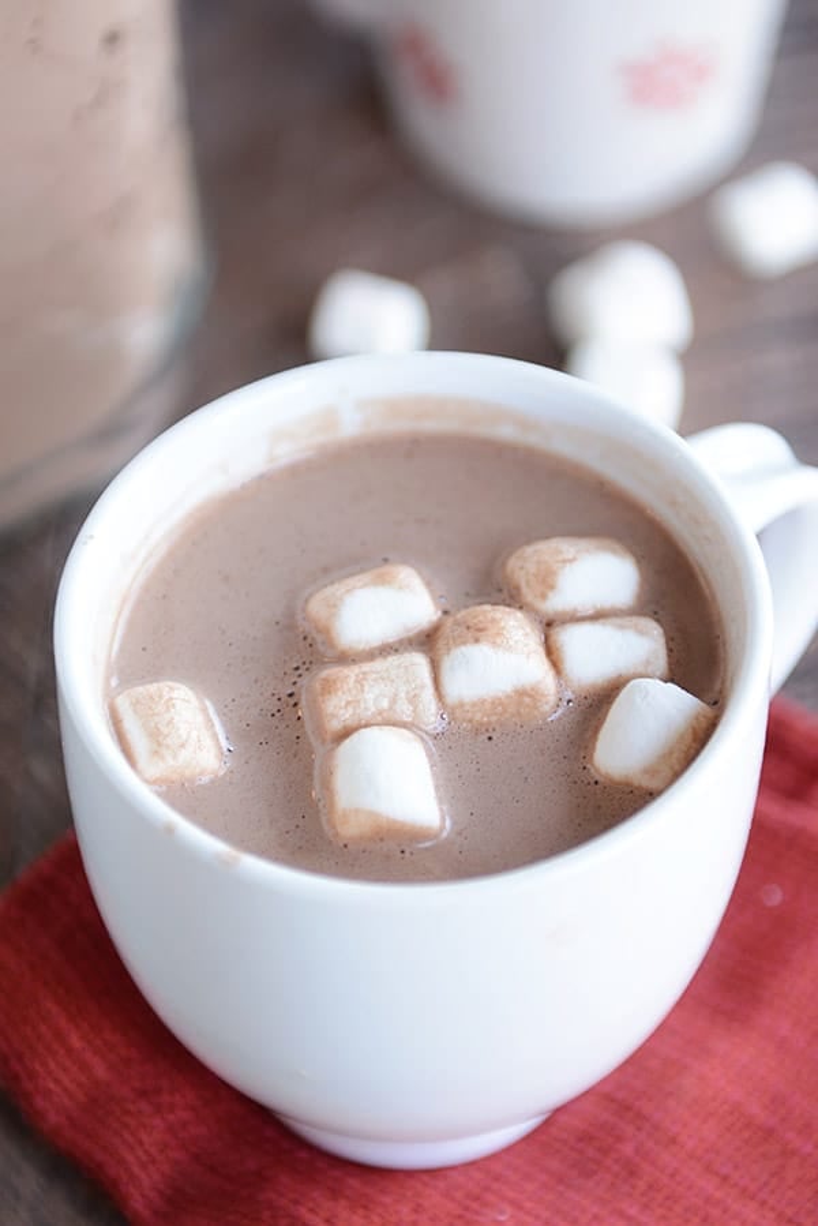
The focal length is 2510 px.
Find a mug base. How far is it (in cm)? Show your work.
Pixel: (412, 1148)
Edges: (281, 1121), (546, 1116)
Size in the image = √((546 − 281)² + (1121 − 1116)²) = 265 px
True size ≈ 3.6 cm
Distance = focal length × true size / size in the image = 2510 × 3.6 / 265 = 34.1 cm
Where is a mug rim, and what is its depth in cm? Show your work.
Pixel: (353, 885)
Edges: (59, 662), (768, 602)
Size in the image = √((768 − 59)² + (662 − 602)²) = 712 px
True size ≈ 9.0 cm
Distance = focal length × true size / size in the image = 2510 × 9.0 / 712 = 31.7 cm
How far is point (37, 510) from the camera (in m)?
0.455
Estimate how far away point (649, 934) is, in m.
0.313
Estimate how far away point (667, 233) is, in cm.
50.8
